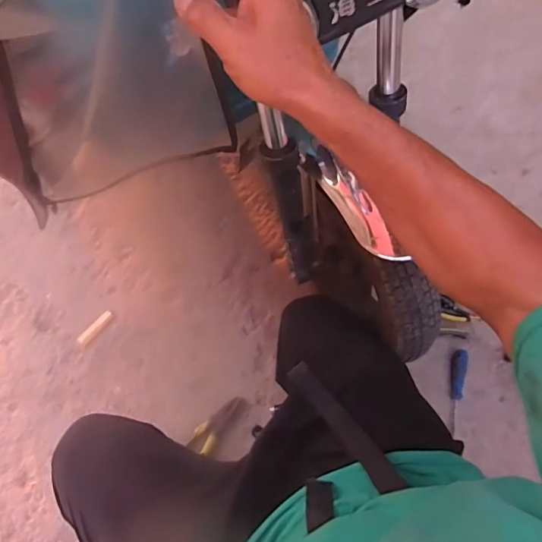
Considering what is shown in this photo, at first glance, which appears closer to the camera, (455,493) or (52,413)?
(455,493)

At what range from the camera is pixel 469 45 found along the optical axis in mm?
1110

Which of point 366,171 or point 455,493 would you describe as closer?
point 366,171

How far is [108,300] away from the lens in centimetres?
102.7

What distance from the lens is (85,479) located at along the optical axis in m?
0.612

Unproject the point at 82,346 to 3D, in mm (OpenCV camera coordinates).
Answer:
(-414, 166, 973)

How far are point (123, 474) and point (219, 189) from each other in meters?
0.668

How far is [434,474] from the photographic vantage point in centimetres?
53.8

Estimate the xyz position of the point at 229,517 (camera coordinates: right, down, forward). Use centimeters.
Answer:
(-5.5, 32.5, 58.6)

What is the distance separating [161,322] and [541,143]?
3.164ft

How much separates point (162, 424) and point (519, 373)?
0.744 metres

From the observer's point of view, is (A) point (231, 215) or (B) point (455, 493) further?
(A) point (231, 215)

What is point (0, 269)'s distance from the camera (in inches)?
41.46

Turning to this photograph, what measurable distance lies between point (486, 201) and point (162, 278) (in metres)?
0.826

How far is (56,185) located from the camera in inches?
26.31

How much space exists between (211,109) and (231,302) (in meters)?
0.477

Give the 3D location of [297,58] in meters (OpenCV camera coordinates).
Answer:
(0.019, -0.150, 0.313)

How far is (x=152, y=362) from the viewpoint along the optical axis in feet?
3.175

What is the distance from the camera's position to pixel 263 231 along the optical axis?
3.520 ft

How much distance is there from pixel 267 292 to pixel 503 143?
26.57 inches

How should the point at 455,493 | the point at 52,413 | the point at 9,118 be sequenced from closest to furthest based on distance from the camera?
the point at 455,493 < the point at 9,118 < the point at 52,413

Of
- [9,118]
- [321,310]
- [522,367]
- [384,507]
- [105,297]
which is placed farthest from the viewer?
[105,297]

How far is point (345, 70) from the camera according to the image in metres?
1.179
